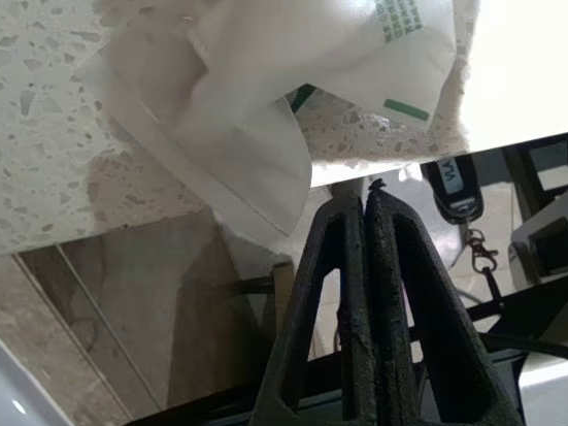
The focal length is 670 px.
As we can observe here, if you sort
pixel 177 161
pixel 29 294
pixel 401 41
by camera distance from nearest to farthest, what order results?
pixel 401 41
pixel 177 161
pixel 29 294

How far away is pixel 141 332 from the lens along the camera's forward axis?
2.657 ft

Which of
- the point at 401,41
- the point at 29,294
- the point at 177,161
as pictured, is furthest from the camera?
the point at 29,294

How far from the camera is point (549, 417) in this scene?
1.010ft

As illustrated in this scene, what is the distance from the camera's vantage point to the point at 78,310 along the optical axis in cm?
64.3

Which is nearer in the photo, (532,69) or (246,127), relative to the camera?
(246,127)

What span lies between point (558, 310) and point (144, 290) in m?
0.623

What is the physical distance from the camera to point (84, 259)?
69.1 centimetres

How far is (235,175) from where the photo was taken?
171 mm

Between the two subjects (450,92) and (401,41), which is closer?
(401,41)

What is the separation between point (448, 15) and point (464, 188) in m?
0.262

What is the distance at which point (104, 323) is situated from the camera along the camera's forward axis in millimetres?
700

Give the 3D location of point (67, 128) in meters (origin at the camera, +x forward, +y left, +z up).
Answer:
(0.185, 0.058, 0.023)

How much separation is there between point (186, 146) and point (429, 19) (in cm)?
6.8

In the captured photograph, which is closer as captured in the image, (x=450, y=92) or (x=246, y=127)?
(x=246, y=127)

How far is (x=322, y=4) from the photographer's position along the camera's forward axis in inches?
5.48

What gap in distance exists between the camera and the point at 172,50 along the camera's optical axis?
17.2cm

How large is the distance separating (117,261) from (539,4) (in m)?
0.670

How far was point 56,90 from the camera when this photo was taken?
0.177m

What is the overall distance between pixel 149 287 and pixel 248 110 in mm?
756

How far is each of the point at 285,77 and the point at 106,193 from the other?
0.078m

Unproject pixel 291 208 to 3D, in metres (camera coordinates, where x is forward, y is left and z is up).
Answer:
(0.168, -0.002, 0.001)

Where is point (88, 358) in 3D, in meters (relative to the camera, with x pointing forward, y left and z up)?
(0.641, 0.185, -0.138)
